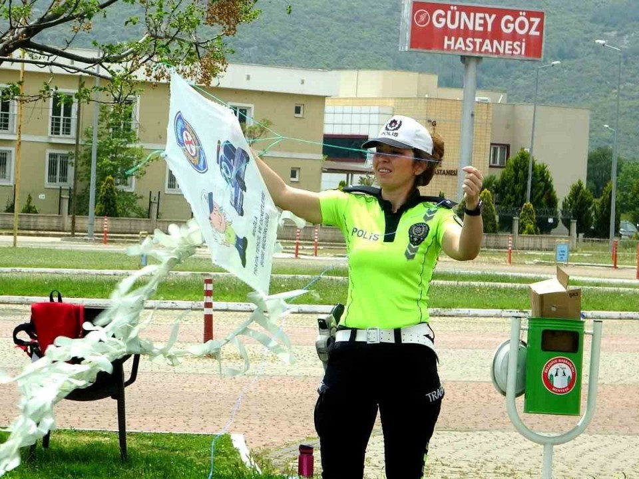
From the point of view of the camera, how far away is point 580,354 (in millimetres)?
6355

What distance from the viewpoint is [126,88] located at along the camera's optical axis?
524 inches

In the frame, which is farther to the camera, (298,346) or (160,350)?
(298,346)

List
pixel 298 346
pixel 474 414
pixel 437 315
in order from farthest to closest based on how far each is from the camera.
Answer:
pixel 437 315 → pixel 298 346 → pixel 474 414

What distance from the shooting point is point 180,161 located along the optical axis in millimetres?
4803

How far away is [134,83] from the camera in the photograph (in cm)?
1331

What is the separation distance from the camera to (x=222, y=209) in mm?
4985

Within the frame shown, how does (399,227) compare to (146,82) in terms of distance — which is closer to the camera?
(399,227)

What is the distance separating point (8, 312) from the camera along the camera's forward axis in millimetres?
18338

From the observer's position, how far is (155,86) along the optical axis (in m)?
17.1

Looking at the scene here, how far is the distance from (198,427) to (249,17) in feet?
20.7

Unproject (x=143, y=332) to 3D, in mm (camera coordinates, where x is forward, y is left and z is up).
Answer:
(16361, 2437, -1295)

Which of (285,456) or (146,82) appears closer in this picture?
(285,456)

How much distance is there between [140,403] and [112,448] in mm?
2510

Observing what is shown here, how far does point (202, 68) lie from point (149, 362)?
361 centimetres

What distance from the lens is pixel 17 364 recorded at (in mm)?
12479

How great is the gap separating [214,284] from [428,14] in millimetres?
29562

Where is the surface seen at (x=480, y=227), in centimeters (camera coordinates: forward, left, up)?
(529, -71, 5)

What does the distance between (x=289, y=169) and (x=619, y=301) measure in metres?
46.2

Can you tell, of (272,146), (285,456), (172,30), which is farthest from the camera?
(172,30)

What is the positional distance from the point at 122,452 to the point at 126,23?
281 inches

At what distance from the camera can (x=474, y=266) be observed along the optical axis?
4078 centimetres

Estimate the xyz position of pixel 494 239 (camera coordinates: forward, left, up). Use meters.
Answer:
(59.19, -8.69, 0.02)
